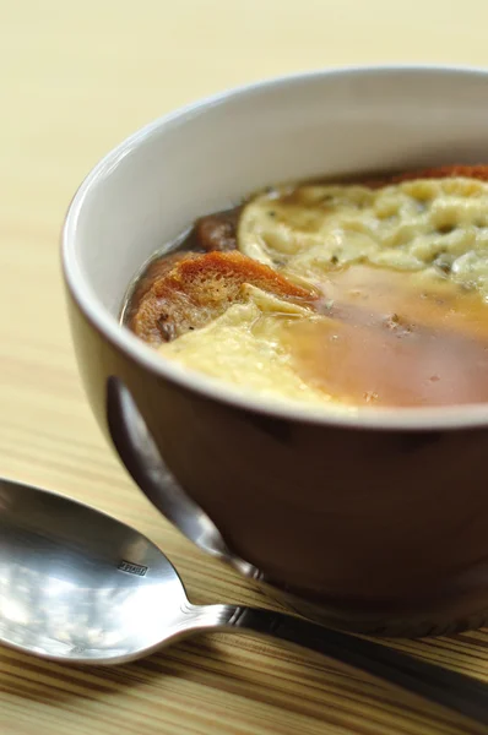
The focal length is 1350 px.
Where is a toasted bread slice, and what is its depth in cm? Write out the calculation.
Position in the image: (205, 293)
Opposite edges: (131, 315), (278, 273)
Size in the image = √((278 - 131)² + (315 - 273)²) = 153 px
Real size ≈ 2.8 cm
Depth = focal length × real size / size in the image = 1350 × 2.8 / 153 = 24.7 cm
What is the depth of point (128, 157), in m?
0.243
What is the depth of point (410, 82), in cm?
27.9
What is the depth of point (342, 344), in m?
0.237
